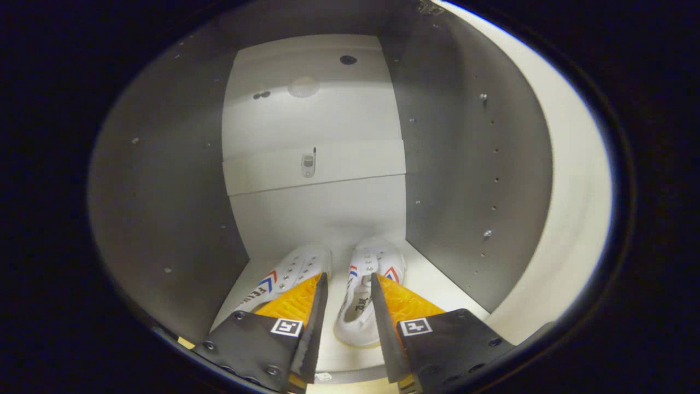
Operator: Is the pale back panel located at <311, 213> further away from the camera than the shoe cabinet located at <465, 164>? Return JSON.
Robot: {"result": true}
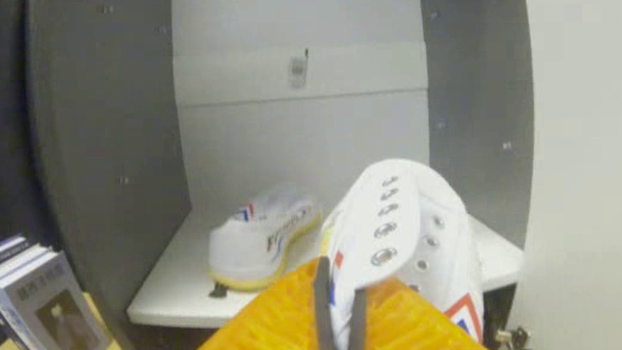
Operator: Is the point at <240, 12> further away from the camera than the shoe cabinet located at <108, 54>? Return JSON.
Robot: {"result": true}
